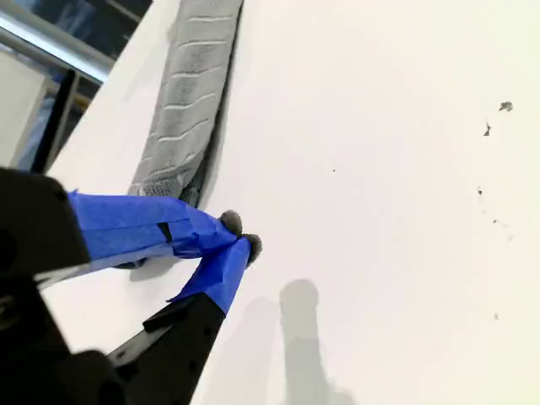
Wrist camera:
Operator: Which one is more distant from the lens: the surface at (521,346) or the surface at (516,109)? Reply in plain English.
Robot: the surface at (516,109)
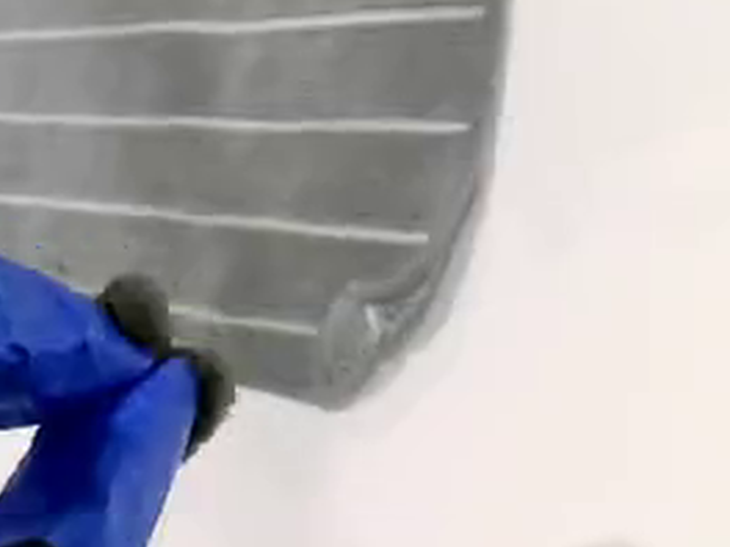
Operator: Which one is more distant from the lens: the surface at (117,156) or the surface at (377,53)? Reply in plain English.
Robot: the surface at (117,156)
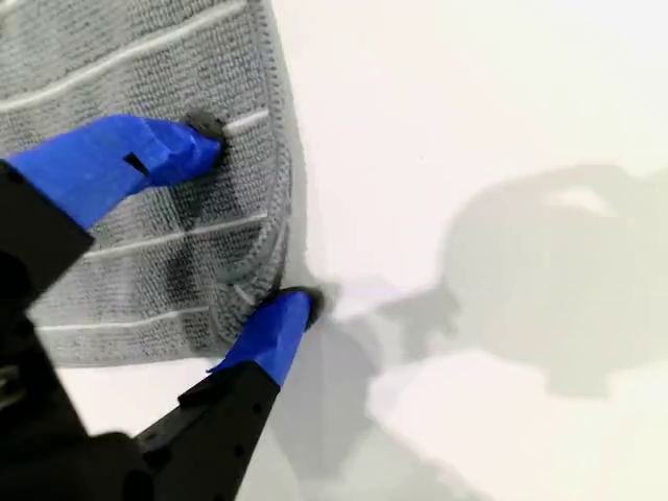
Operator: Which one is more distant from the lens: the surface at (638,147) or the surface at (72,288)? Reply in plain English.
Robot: the surface at (72,288)
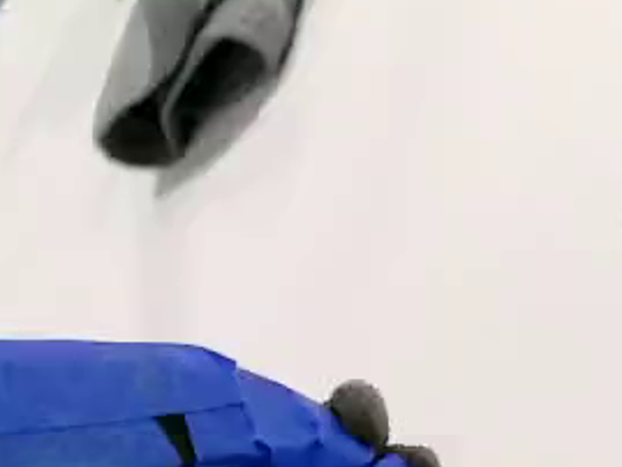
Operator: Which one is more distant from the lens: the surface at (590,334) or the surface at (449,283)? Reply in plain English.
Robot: the surface at (449,283)
